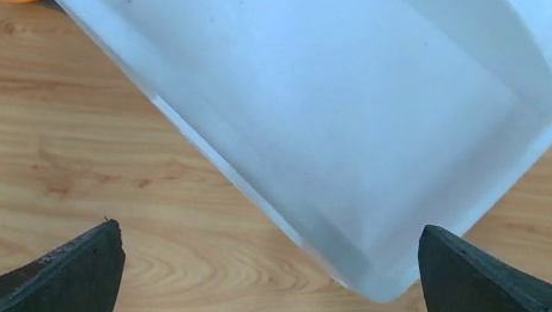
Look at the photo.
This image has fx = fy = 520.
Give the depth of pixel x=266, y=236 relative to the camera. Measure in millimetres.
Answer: 397 millimeters.
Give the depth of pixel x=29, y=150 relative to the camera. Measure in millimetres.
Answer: 421 millimeters.
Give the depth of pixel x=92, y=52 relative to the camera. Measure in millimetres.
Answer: 435 millimeters.
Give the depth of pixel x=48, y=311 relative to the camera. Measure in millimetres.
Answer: 98 millimeters.
